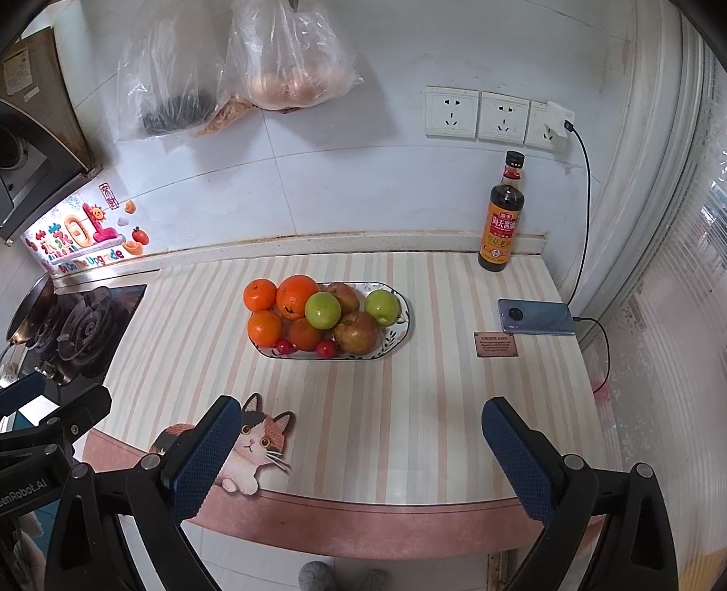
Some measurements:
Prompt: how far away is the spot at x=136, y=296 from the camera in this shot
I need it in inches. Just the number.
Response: 24.3

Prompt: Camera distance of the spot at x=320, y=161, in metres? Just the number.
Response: 0.480

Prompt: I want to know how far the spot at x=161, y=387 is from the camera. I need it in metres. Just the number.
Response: 0.444

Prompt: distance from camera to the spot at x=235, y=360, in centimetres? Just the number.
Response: 47.6

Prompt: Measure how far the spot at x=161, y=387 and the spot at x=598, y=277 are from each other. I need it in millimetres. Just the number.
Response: 872

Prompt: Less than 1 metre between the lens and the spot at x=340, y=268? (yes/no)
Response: Yes

